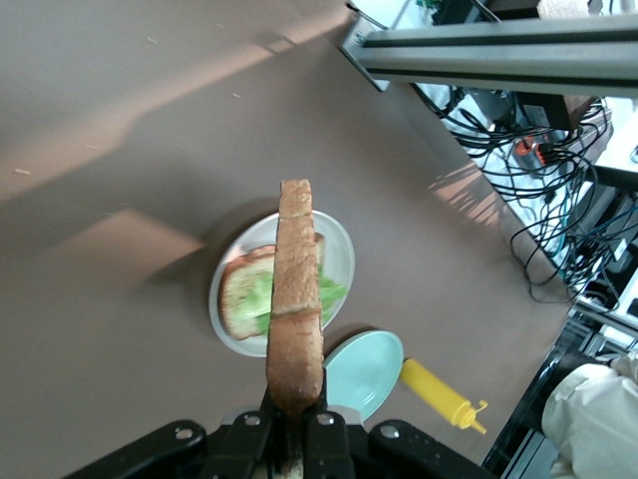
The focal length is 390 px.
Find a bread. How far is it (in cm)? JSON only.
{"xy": [295, 339], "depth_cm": 13.5}
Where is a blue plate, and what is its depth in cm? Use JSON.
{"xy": [364, 366], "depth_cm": 67.4}
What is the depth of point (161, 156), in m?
0.365
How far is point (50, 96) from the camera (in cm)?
30.0
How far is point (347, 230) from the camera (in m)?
0.543
